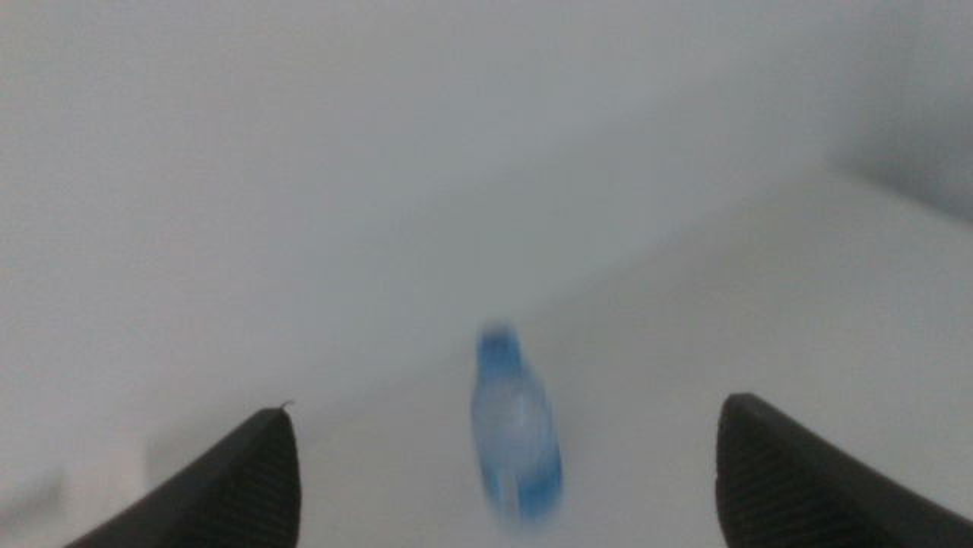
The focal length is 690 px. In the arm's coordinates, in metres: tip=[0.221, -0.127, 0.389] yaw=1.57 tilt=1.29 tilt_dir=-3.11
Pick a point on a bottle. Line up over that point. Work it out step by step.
Bottle: at (514, 426)
Going straight down, the gripper lands: below the picture
Offset right in the picture ≈ -0.021 m
Offset up in the picture ≈ 0.254 m
Picture right, in the arm's axes = (cos(yaw), sin(yaw)) = (cos(1.57), sin(1.57)) = (0.001, 1.000)
Picture up, in the arm's axes = (-sin(yaw), cos(yaw)) = (-1.000, 0.001)
Move = offset right · picture right + offset up · picture up = -0.021 · (0.001, 1.000) + 0.254 · (-1.000, 0.001) = (-0.254, -0.021) m
Goal = tip + move = (0.221, -0.127) + (-0.254, -0.021) = (-0.033, -0.148) m
Length of the move = √((-0.254)² + (-0.021)²) = 0.255 m
Lined up already (within 0.02 m)? 0.255 ≥ 0.02, so no
